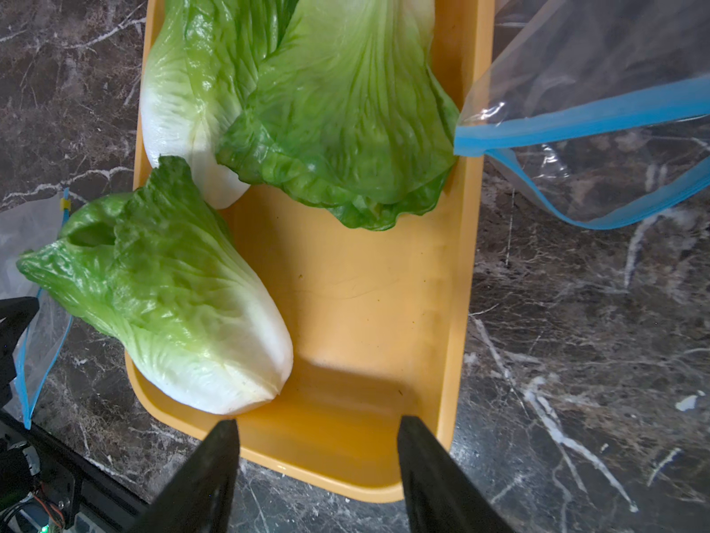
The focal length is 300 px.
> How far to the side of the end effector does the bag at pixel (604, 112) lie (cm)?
right by 10.5cm
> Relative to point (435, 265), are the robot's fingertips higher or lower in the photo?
lower
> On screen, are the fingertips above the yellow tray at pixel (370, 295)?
no
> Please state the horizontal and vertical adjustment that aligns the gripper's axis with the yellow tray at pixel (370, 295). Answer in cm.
right by 4.1cm; down by 3.8cm
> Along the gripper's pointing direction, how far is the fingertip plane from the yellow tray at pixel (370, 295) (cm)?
about 14.0cm
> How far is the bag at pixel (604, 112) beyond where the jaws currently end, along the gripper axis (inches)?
about 2.3in
